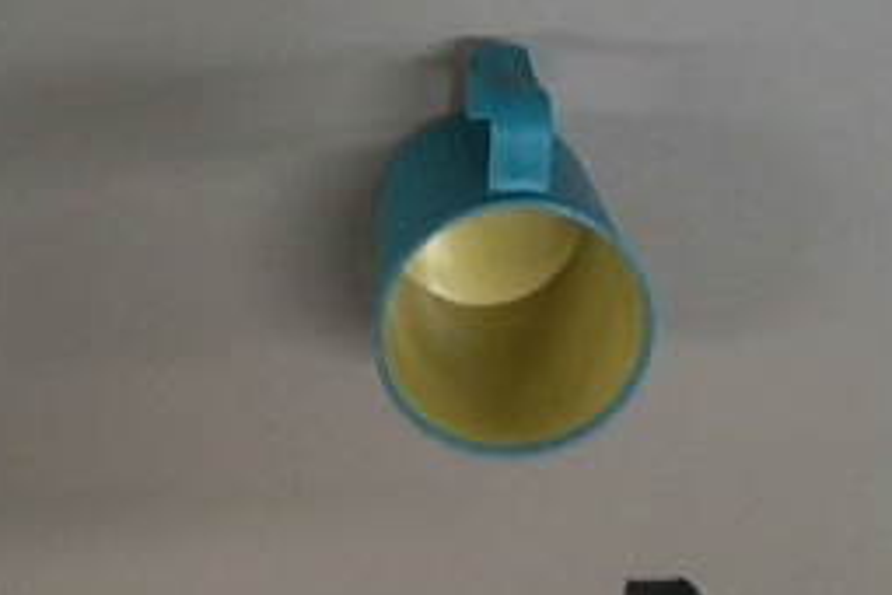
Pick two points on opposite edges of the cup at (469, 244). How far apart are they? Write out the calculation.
Actual size ≈ 11.2 cm
Edge pixels: (413, 137), (571, 438)
Size in the image = √((571 − 413)² + (438 − 137)²) = 340 px
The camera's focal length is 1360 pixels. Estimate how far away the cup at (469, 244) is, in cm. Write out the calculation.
Depth = focal length × actual size / size in the image = 1360 × 11.2 / 340 = 44.8 cm
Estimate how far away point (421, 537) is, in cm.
52.7
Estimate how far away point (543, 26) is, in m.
0.461
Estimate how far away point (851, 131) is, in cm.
46.9
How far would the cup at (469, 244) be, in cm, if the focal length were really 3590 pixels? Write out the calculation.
Depth = focal length × actual size / size in the image = 3590 × 11.2 / 340 = 118.3 cm
